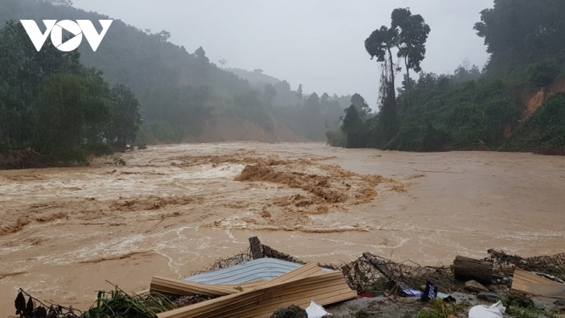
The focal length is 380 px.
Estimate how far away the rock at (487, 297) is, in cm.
339.4
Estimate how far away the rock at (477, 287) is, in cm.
363.5
